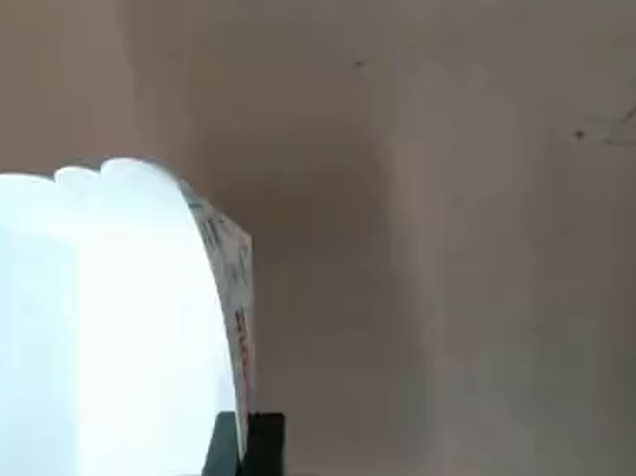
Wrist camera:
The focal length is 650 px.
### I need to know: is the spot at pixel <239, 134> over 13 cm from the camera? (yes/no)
Yes.

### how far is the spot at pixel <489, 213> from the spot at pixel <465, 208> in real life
0.9 cm.

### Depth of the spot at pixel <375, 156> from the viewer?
25.0 cm.

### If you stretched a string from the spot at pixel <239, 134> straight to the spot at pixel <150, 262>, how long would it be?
8.7 cm.

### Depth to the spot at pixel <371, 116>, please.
24.4 cm.

